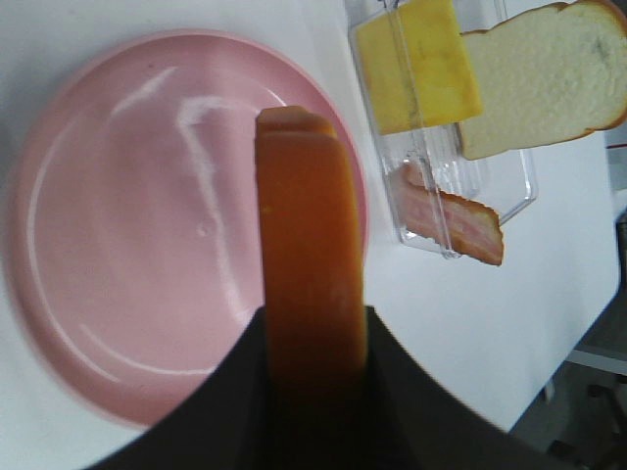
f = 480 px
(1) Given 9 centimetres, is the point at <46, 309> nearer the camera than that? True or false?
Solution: false
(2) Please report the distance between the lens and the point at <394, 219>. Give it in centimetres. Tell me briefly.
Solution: Along the camera's viewing axis, the point at <394, 219> is 38.9 centimetres out.
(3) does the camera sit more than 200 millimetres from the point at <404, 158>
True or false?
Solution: true
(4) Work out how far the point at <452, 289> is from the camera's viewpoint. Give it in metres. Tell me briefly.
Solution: From the lens, the point at <452, 289> is about 0.442 metres away.
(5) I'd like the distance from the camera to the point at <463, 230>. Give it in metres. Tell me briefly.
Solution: The z-distance from the camera to the point at <463, 230> is 0.332 metres.
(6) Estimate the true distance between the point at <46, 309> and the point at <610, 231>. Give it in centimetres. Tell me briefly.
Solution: The distance of the point at <46, 309> from the point at <610, 231> is about 68.4 centimetres.
